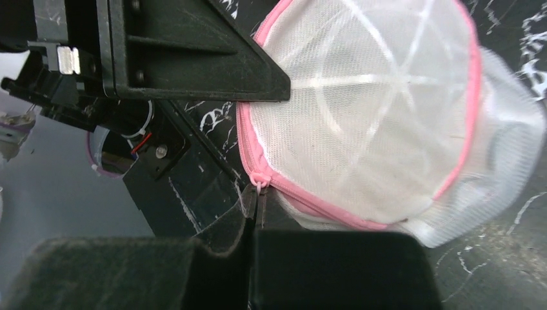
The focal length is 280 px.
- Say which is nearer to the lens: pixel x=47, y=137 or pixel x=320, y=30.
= pixel x=320, y=30
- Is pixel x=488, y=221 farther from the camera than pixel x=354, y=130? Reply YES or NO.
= YES
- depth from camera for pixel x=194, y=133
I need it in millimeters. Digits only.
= 363
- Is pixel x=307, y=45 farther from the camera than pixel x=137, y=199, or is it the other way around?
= pixel x=137, y=199
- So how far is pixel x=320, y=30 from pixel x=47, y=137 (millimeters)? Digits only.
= 587
